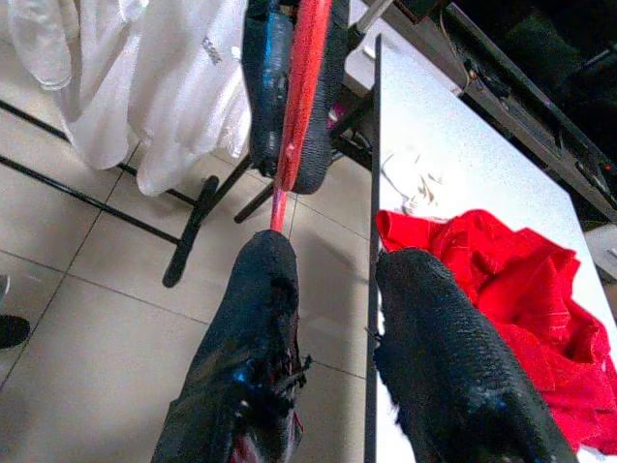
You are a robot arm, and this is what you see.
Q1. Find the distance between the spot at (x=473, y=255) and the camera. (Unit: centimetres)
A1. about 48.1 centimetres

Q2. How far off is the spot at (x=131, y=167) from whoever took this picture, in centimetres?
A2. about 101.7 centimetres

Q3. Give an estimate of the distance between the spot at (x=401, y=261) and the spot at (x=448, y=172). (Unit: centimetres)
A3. about 60.8 centimetres

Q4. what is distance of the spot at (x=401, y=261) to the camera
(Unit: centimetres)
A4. about 8.7 centimetres

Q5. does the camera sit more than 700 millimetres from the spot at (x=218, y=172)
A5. yes

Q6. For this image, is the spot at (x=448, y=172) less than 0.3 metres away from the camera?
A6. no

